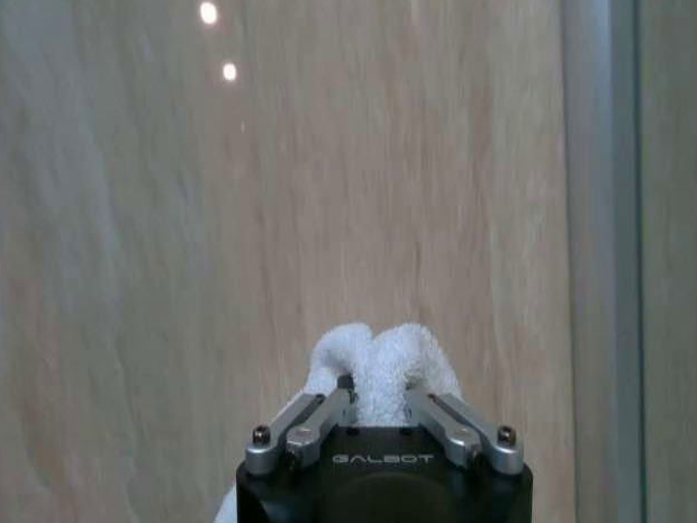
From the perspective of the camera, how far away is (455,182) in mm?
269

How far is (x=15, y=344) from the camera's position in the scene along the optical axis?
0.772 ft

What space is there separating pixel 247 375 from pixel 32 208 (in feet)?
0.51

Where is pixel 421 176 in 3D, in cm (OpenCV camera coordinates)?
(5.3, -4.7, 26.5)

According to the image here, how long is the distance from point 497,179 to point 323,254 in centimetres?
13.7

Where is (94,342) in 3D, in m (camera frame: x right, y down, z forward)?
(-0.168, 0.040, 0.242)

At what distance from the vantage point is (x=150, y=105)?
0.24 metres

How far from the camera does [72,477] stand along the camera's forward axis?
24.5cm

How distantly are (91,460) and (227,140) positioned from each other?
0.19m

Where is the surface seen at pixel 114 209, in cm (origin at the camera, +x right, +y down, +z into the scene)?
(-15.3, -2.5, 23.9)

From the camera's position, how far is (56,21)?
228 millimetres

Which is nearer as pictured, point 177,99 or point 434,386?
point 434,386

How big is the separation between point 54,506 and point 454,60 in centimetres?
35.9

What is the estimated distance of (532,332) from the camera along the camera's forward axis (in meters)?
0.28

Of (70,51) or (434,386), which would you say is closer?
(434,386)

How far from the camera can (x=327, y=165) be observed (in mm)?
256

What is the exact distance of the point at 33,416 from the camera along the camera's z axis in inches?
9.43

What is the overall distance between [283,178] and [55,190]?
0.14 m

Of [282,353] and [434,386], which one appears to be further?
[282,353]

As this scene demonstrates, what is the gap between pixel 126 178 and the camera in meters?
0.24

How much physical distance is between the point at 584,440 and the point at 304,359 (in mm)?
218
